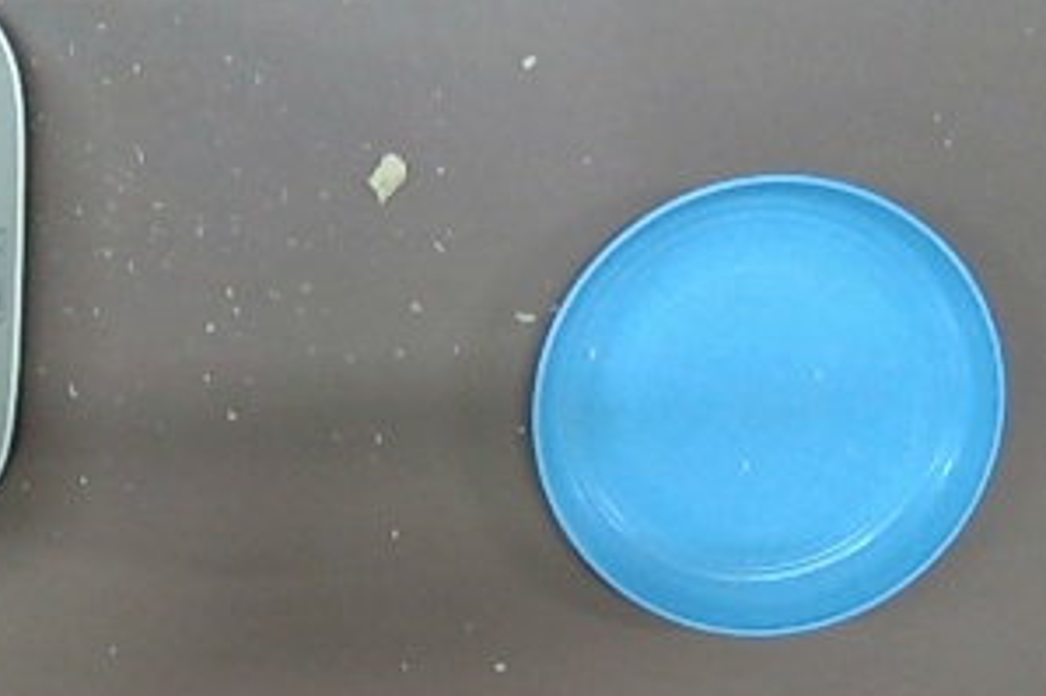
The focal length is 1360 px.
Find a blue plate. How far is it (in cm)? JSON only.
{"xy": [767, 407], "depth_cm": 58.5}
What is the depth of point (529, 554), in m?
0.605
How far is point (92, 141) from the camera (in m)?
0.570
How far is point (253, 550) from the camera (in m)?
0.606
